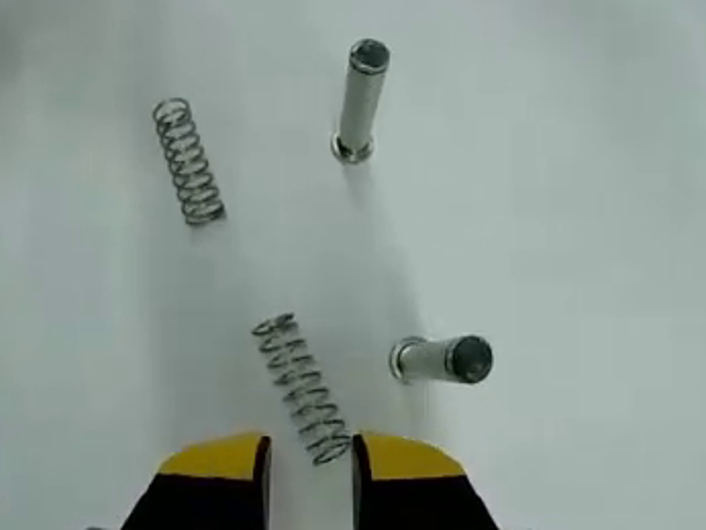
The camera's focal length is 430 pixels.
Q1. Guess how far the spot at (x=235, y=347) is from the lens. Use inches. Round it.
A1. About 6 in

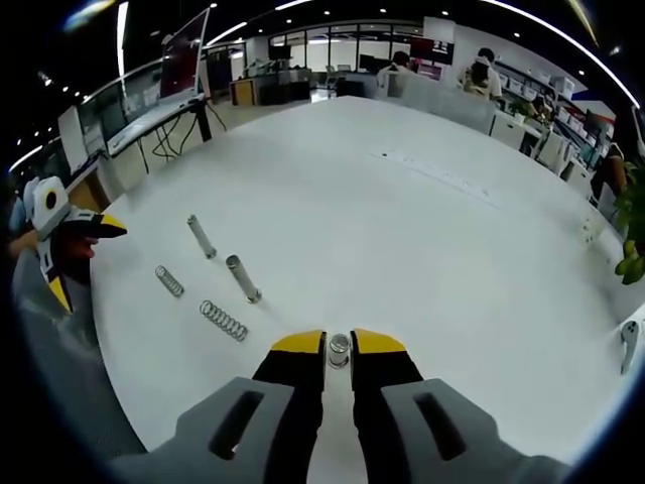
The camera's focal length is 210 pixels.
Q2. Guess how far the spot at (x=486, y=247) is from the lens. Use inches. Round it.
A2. About 9 in

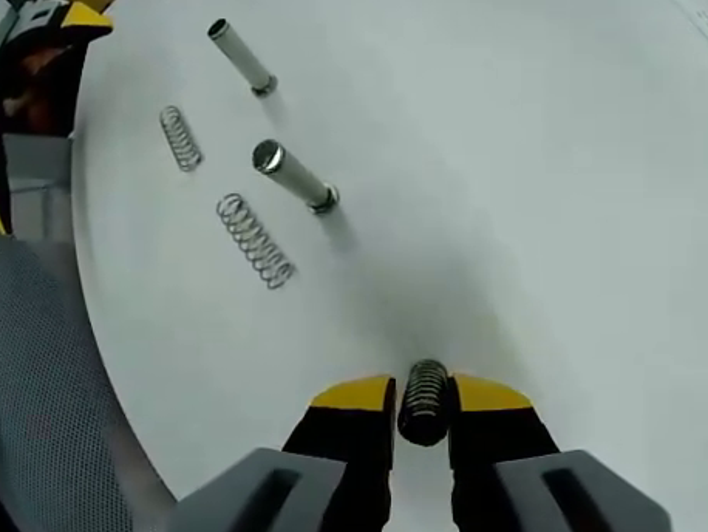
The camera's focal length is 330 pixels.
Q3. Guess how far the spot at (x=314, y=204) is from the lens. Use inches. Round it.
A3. About 6 in

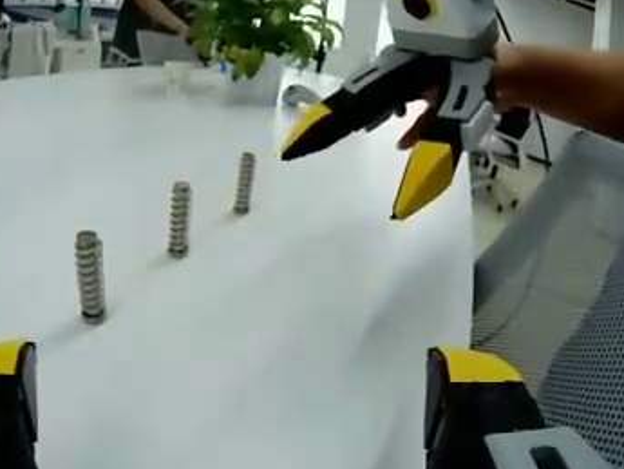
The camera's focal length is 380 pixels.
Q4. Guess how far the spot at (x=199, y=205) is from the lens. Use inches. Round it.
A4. About 14 in

